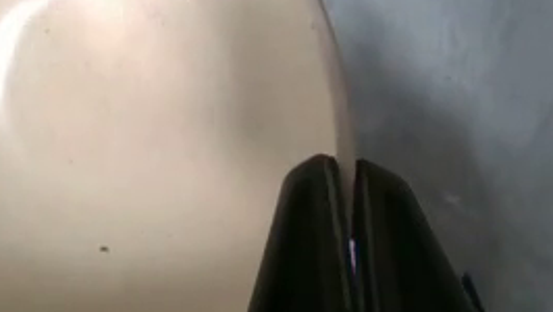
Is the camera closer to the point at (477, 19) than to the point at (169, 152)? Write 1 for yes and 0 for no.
0
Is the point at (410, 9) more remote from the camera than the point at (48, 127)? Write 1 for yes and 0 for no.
1
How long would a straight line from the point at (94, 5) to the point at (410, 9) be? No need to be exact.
The distance is about 21 inches.
